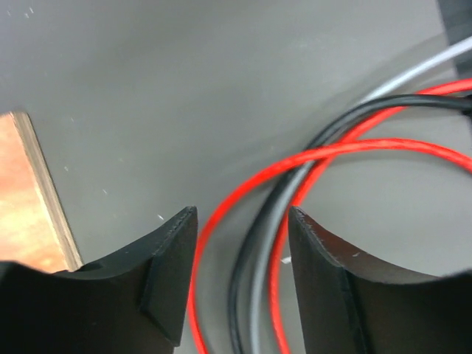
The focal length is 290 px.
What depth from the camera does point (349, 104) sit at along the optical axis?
16.6cm

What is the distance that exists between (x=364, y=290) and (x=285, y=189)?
0.121 meters

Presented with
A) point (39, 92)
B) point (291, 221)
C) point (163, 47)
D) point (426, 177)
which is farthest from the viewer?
point (39, 92)

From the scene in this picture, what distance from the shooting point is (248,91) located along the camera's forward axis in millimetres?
176

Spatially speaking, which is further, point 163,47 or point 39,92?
point 39,92

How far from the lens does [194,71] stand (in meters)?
0.181

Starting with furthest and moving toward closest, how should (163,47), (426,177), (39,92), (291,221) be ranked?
(39,92) → (163,47) → (426,177) → (291,221)

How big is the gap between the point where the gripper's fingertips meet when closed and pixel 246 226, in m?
0.039

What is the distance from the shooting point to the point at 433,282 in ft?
0.129

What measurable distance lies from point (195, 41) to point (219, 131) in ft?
0.190

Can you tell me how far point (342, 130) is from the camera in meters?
0.164

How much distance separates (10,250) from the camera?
0.213m

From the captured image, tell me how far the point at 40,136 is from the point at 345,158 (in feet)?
0.695

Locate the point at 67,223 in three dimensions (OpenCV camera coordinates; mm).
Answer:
(-127, 34, 211)

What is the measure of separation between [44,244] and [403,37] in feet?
0.883

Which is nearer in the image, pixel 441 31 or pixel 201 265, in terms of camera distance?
pixel 441 31

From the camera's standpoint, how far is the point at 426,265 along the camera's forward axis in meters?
0.168

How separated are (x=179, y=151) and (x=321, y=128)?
0.298ft

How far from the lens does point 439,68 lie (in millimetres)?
155

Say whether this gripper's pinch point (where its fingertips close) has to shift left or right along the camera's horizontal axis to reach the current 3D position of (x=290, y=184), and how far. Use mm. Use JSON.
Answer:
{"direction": "right", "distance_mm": 29}

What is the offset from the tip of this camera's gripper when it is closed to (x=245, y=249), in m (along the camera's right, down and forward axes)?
(0.003, 0.027, 0.033)

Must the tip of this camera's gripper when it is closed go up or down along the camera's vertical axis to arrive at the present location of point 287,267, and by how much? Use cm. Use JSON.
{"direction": "down", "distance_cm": 3.8}

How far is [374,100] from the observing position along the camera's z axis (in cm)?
15.7

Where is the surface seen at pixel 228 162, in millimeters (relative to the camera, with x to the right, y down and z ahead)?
(-7, -10, 183)

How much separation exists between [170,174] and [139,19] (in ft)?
0.334

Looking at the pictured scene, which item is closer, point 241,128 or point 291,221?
point 291,221

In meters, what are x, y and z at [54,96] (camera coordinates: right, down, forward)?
(-0.132, -0.057, 0.202)
